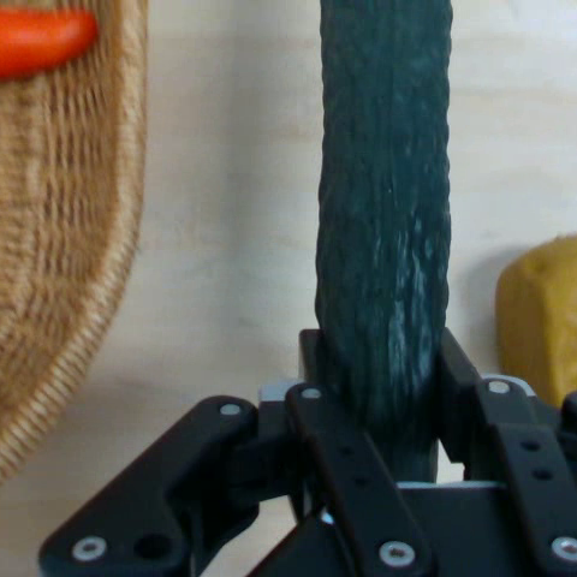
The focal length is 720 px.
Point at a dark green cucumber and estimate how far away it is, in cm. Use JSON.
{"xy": [385, 216], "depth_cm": 16.6}
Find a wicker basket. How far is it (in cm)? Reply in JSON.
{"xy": [9, 185], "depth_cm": 28.7}
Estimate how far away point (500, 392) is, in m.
0.147
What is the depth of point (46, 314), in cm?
27.0
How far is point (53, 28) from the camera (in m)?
0.284
